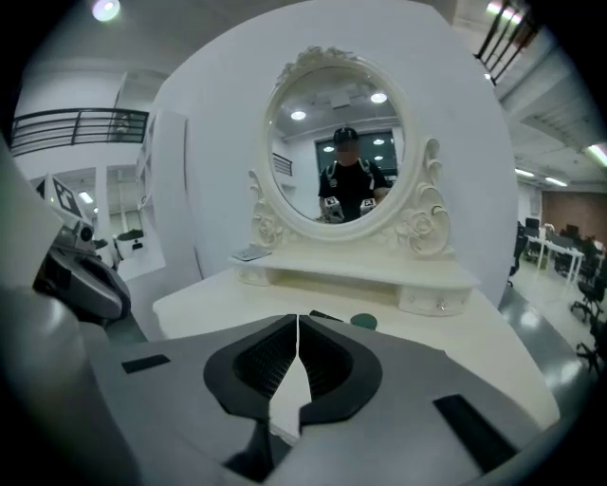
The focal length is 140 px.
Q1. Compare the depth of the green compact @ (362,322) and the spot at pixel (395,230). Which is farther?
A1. The spot at pixel (395,230).

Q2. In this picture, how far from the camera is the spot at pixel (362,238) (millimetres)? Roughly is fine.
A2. 396 millimetres.

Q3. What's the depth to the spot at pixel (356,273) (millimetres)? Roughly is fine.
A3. 314 millimetres.

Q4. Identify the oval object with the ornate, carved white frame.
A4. A vanity mirror

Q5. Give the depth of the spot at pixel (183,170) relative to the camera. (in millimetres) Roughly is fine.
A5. 800 millimetres.

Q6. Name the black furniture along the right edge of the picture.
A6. Office chairs

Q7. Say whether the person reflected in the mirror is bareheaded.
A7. No

